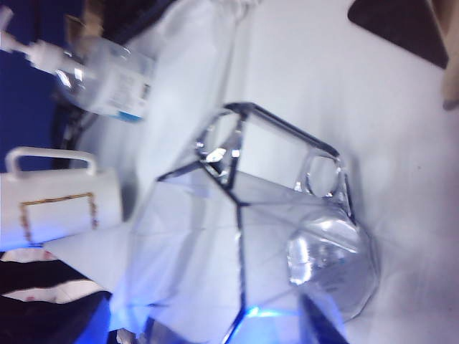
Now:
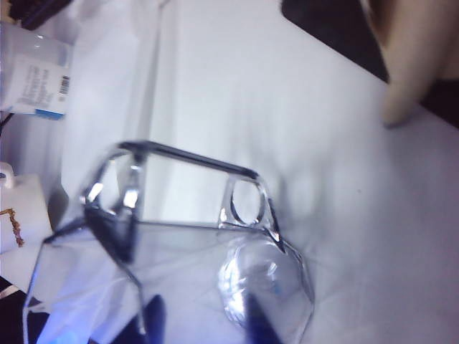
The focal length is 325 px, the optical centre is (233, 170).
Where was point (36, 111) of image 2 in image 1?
[119, 113]
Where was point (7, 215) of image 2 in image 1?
[86, 198]
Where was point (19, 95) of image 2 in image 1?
[109, 98]
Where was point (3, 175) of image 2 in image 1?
[88, 163]
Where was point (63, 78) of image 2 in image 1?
[145, 86]
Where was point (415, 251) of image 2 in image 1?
out of view
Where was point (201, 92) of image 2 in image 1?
[272, 92]
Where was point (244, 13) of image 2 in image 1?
[316, 22]
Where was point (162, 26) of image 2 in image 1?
[238, 38]
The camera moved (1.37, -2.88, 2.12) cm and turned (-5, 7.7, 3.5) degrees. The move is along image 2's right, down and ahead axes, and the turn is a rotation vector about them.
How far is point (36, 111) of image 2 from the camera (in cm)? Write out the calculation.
In image 1: (119, 113)
Lens distortion: small
Without the rotation = (119, 113) rotated by (5, -7.7, -3.5) degrees = (60, 88)
Disparity in x = 60 − 36 = 24 px
Pixels from centre = 60 − 233 = -173 px
Depth = (focal length × move right − pixels from centre × move ahead) / disparity = (325 × 1.37 − (-173) × 2.12) / 24 = (445.25 − (-366.76)) / 24 = 812.01 / 24 = 33.8 cm
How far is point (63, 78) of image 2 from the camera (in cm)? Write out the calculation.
In image 1: (145, 86)
Lens distortion: small
Without the rotation = (145, 86) rotated by (5, -7.7, -3.5) degrees = (86, 57)
Disparity in x = 86 − 63 = 23 px
Pixels from centre = 86 − 233 = -147 px
Depth = (focal length × move right − pixels from centre × move ahead) / disparity = (325 × 1.37 − (-147) × 2.12) / 23 = (445.25 − (-311.64)) / 23 = 756.89 / 23 = 32.9 cm
